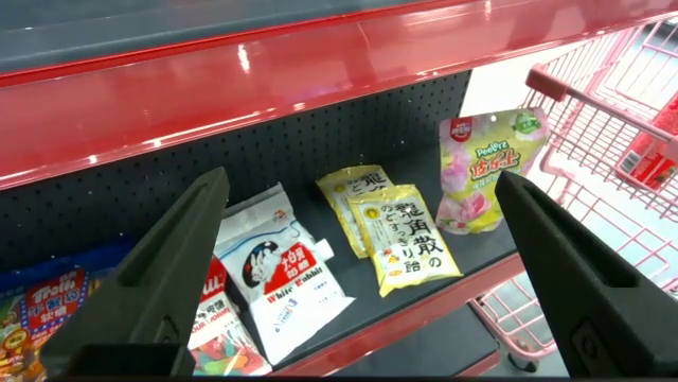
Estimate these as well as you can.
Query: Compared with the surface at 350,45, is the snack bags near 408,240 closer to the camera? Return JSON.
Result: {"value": false}
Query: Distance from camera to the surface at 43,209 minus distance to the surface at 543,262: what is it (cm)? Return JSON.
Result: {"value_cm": 37.7}
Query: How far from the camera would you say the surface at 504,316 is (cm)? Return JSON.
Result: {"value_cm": 96.6}
